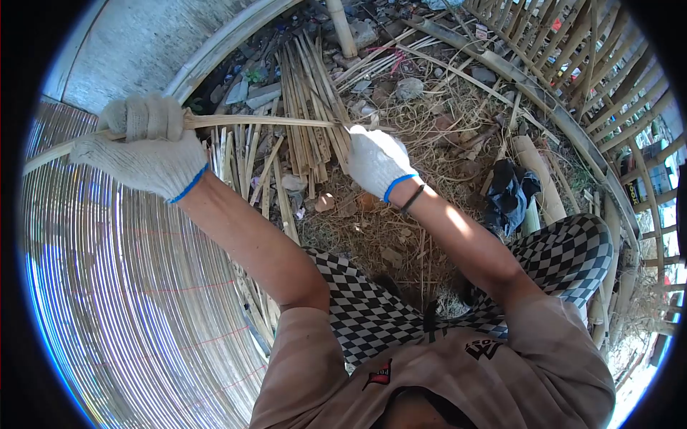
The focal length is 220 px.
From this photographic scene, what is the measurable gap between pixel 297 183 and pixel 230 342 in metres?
0.627

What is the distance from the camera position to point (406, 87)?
27.43 inches

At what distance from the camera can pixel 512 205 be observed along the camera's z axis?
1.627 ft

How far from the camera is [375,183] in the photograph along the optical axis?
0.311m

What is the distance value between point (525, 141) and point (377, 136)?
1.875ft

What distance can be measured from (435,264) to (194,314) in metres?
0.791

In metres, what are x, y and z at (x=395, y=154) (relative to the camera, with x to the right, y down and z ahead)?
(0.056, -0.086, 0.316)

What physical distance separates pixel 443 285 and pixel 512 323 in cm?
45.3

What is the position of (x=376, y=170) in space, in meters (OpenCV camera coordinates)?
(0.026, -0.059, 0.305)

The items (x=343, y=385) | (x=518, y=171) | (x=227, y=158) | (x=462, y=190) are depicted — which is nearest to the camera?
(x=343, y=385)

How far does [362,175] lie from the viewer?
1.061ft

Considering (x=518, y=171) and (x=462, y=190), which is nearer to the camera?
(x=518, y=171)

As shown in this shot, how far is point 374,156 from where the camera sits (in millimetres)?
312

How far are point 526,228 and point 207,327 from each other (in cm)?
105.5

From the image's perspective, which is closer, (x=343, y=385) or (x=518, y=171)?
(x=343, y=385)

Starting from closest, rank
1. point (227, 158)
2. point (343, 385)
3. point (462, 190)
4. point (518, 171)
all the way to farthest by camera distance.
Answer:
point (343, 385) < point (518, 171) < point (462, 190) < point (227, 158)

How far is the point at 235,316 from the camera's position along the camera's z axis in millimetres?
637

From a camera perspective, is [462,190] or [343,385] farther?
[462,190]

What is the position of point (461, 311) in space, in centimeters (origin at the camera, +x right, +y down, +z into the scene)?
(34.0, 32.6, 61.6)

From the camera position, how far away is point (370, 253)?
0.713 m

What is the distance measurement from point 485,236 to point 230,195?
33.9cm

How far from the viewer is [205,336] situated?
19.07 inches

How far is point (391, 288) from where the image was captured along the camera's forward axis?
683 mm
